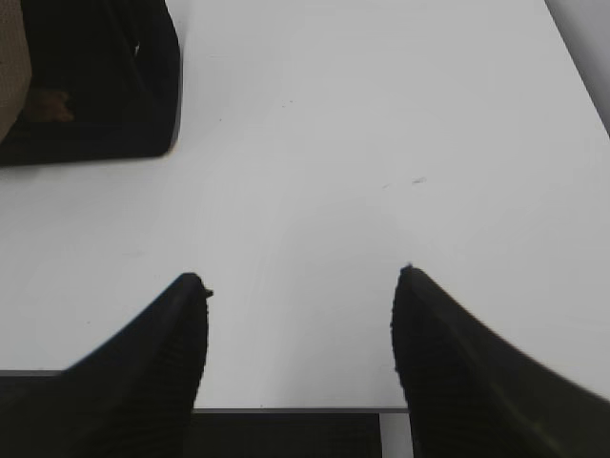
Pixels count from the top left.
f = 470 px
Input: What distance is there between point (x=444, y=221) and point (x=482, y=100) (centimeters)? Round it.
Output: 15
Input: Guess how far point (x=25, y=364) is from the lens. [centimeters] Round it.
Output: 33
Input: Work out how far point (x=274, y=150) is from the camera's viewpoint. [centimeters] Round it.
Output: 43
Input: What's the depth to point (x=482, y=100) (centimeters)? Round it.
Output: 46
Input: Find the distance between point (x=545, y=190) and the camera. [centimeters] Round it.
Output: 40
Input: Quick one: depth of point (x=396, y=29) (centimeters)? Round it.
Output: 53
